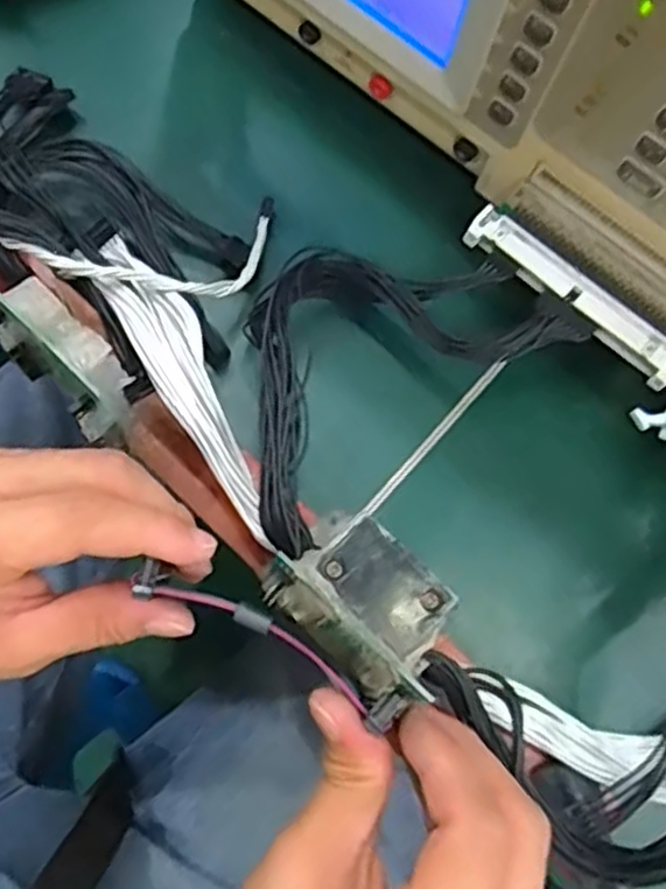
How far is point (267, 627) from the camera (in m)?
0.256
